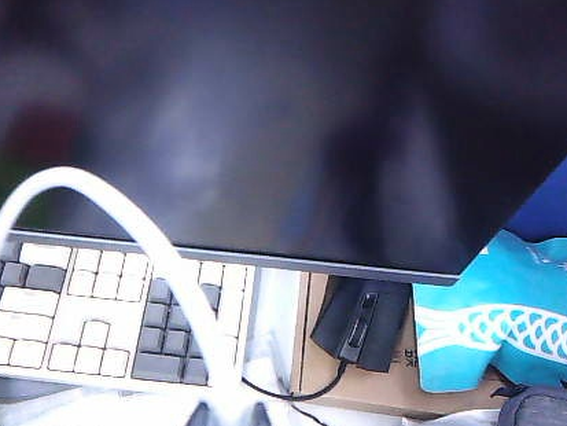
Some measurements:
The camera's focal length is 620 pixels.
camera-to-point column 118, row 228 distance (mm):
366
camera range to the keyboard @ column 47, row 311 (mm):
496
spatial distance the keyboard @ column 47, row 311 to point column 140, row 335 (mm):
75
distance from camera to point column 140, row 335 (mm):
496
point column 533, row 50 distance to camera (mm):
224
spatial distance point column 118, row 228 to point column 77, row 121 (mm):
103
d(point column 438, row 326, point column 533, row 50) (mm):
321
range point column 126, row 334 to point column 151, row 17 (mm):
330
